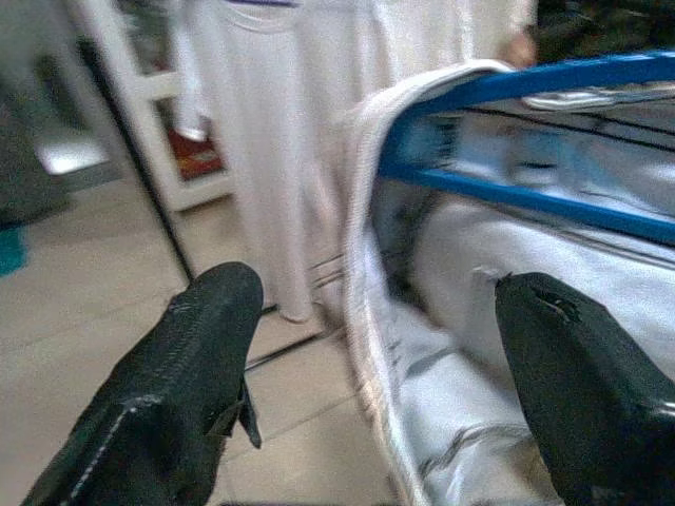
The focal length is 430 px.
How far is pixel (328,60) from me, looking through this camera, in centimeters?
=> 67.2
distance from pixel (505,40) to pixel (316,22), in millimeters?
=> 344
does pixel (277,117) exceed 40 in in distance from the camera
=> No.
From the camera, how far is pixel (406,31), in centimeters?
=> 66.2
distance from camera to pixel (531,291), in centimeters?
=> 8.5
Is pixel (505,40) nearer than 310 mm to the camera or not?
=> No.
